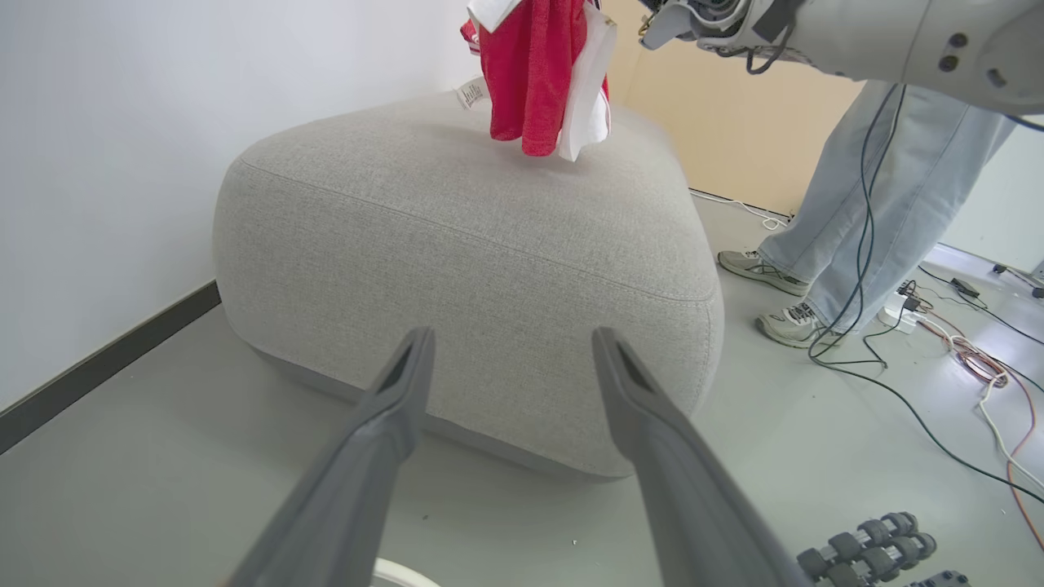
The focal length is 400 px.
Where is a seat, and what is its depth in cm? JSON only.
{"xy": [457, 213], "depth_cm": 36.4}
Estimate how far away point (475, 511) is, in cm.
48.2
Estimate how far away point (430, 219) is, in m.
0.360
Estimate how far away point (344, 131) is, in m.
0.436
